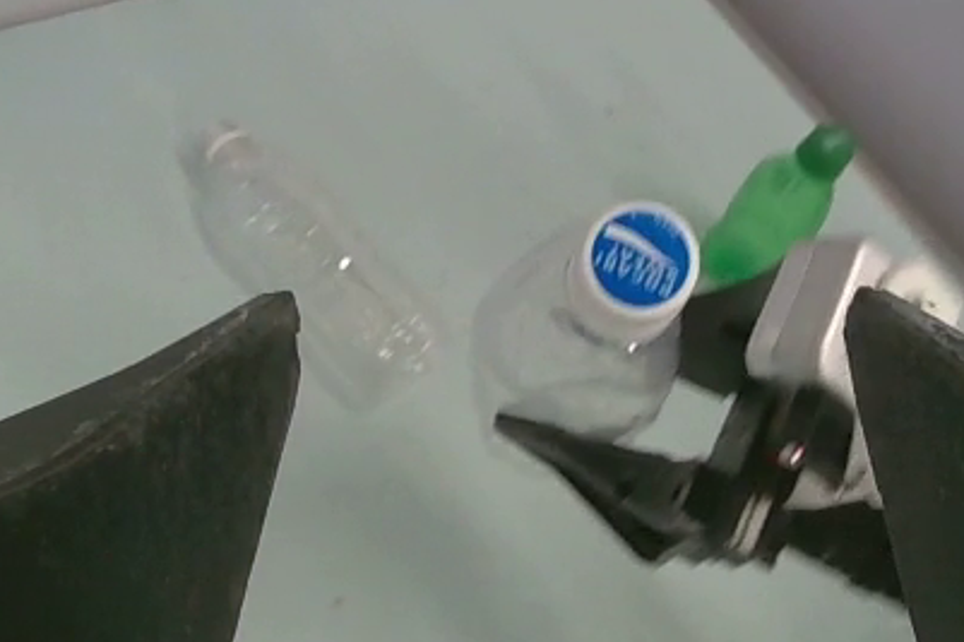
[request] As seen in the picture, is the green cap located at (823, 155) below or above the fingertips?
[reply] above
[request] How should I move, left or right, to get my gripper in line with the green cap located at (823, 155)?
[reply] right
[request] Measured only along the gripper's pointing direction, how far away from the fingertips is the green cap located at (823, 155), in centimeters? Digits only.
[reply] 30.6
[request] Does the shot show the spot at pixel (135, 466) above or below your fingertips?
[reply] below
